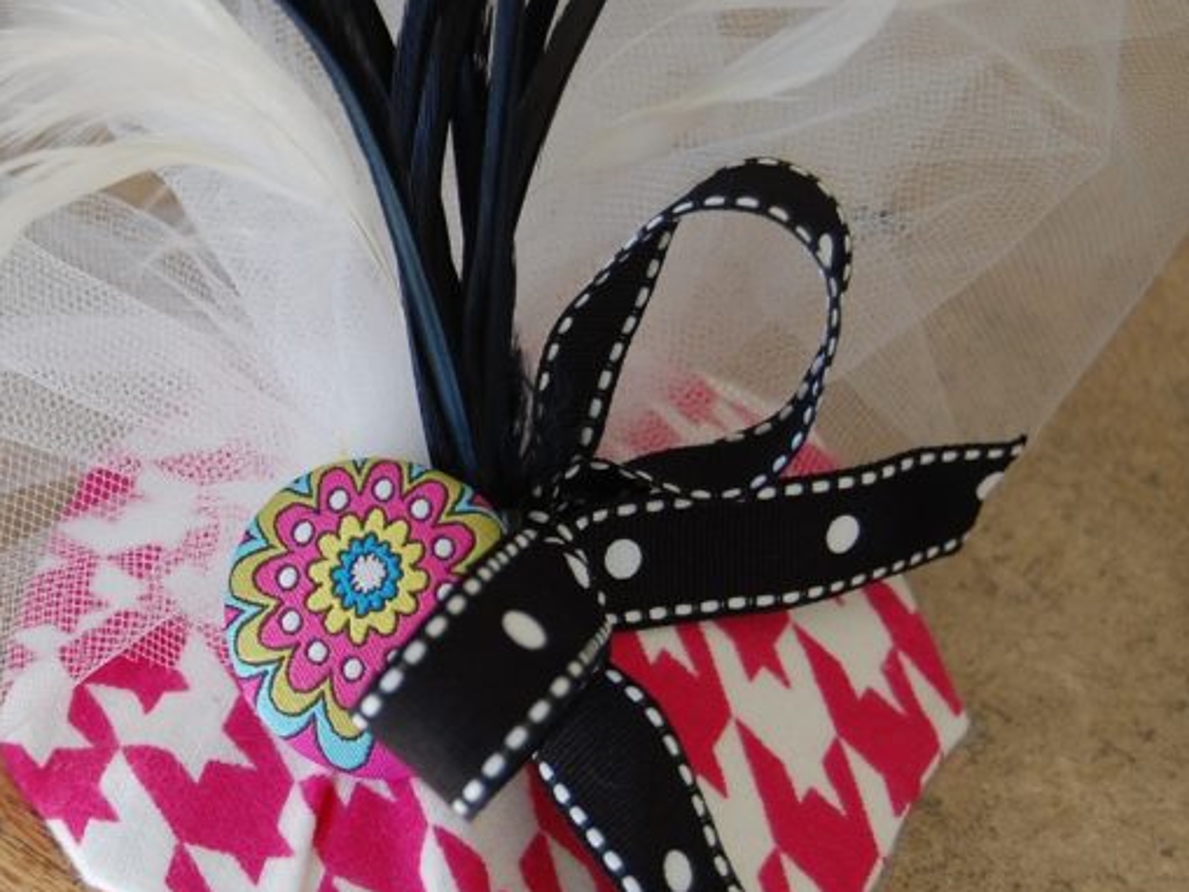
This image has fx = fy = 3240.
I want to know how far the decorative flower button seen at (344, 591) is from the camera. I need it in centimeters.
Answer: 35.4 cm
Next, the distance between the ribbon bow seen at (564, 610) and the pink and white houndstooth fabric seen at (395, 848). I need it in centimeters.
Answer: 3.5 cm
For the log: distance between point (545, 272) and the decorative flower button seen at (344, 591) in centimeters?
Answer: 5.9 cm
